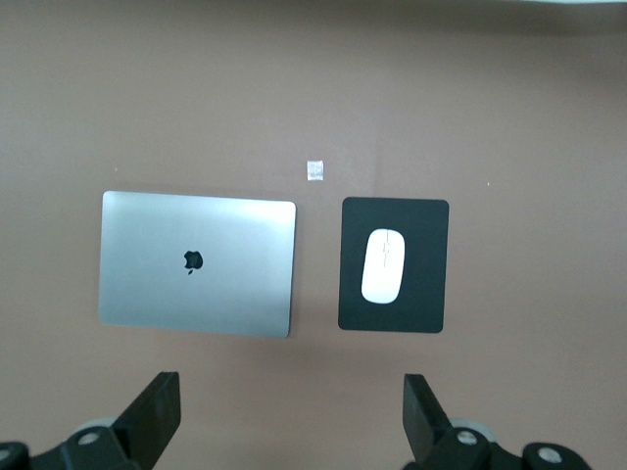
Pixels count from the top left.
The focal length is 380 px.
With x set to the white mouse's center column, would img[:, :x] contain the dark apple logo's center?
yes

Which direction, right or left from the camera's perspective, does the closed silver laptop travel if someone pushes it directly toward the white mouse?
right

If the arm's fingers were set just wide enough for the white mouse, would they be too wide for the closed silver laptop?
no

In normalised coordinates running from -1 at the left edge to +1 at the right edge, is the dark apple logo's horizontal coordinate negative or positive?
negative

If a claw at its widest opening fit the closed silver laptop with no room to spare, could it pick up the white mouse?
yes

